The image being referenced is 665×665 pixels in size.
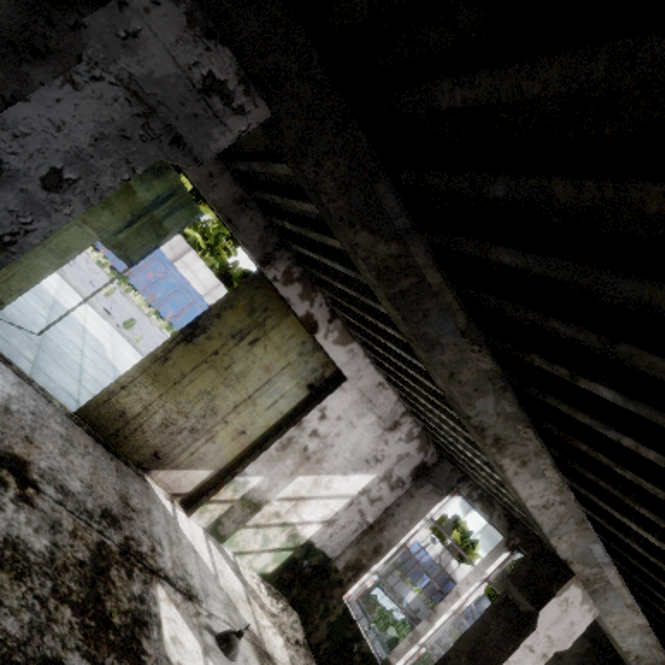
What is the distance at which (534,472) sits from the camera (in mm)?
4867

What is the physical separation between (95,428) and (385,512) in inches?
243

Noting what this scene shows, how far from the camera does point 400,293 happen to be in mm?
3915

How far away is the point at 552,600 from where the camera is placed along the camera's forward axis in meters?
5.40

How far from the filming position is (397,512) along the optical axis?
1211 cm

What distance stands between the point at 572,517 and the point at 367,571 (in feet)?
23.4

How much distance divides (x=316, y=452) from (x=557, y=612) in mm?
6382

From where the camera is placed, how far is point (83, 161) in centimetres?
294

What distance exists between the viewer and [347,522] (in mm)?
12080

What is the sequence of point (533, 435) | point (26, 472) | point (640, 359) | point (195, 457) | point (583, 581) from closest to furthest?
point (640, 359), point (533, 435), point (583, 581), point (26, 472), point (195, 457)

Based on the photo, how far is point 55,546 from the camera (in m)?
6.44

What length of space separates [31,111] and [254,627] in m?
8.83

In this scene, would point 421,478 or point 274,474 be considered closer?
point 274,474

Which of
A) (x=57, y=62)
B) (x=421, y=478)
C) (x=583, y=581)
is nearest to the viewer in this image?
(x=583, y=581)

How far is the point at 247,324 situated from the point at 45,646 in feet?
19.7

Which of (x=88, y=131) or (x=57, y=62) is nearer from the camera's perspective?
(x=88, y=131)

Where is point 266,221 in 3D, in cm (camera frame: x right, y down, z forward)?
(-108, -192, 965)

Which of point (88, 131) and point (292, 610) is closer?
point (88, 131)

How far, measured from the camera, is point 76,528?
7.10m

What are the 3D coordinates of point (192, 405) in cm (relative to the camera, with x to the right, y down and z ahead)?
(-247, 132, 1042)

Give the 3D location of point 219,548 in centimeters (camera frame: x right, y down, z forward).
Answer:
(-205, 409, 1086)

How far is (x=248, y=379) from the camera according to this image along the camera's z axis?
10672mm

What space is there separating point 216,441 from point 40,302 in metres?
5.94
